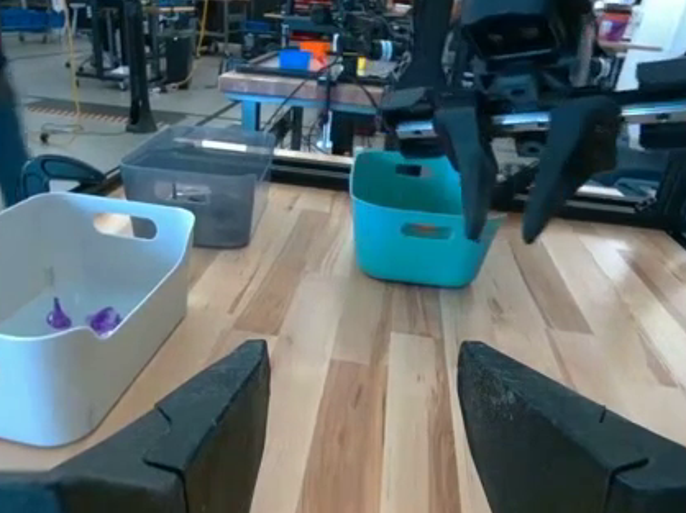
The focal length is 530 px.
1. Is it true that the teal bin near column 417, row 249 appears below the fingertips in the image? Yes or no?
No.
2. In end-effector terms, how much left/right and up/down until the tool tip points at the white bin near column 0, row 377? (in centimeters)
Just 17.9 cm left and 9.0 cm down.
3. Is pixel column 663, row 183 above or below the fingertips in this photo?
In the photo, pixel column 663, row 183 is above the fingertips.
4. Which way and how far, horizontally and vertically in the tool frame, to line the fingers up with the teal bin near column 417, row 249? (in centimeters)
Shift 7.8 cm right and 8.9 cm down.
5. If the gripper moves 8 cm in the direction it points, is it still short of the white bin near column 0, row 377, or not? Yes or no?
yes
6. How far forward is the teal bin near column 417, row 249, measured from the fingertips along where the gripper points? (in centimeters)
Roughly 37.4 cm ahead of the tips.
